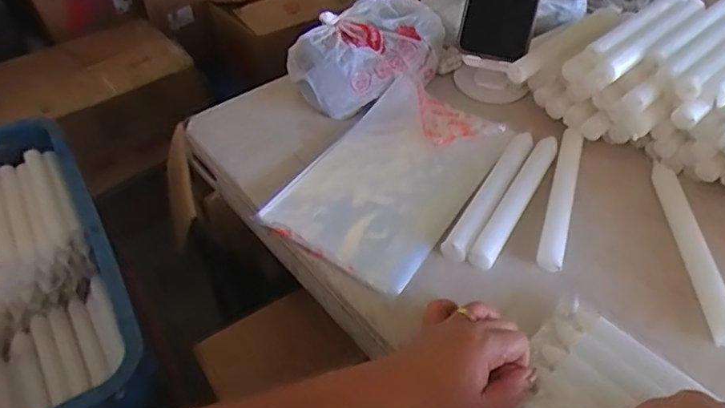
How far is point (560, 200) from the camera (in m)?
0.527
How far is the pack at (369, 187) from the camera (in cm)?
54.9
